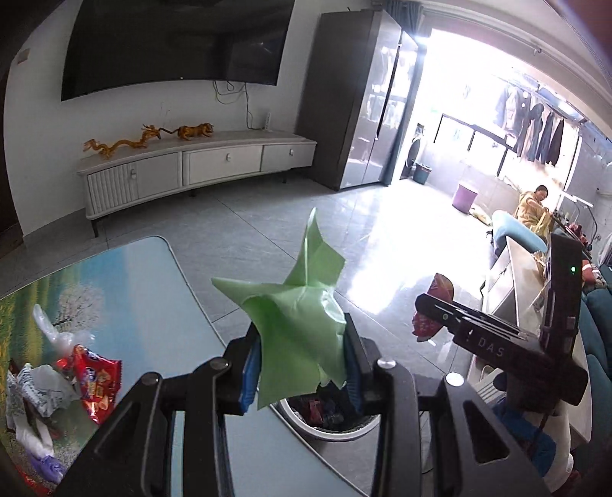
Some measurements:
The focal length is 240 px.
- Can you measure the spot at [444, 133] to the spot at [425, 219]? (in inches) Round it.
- approximately 91 inches
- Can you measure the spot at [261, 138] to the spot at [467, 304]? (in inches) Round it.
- approximately 69 inches
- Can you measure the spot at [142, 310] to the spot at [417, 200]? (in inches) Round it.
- approximately 111 inches
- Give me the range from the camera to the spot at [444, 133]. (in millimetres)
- approximately 2998 millimetres
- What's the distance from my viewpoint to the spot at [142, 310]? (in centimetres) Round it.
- approximately 25 centimetres
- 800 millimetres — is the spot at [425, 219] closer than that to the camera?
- no
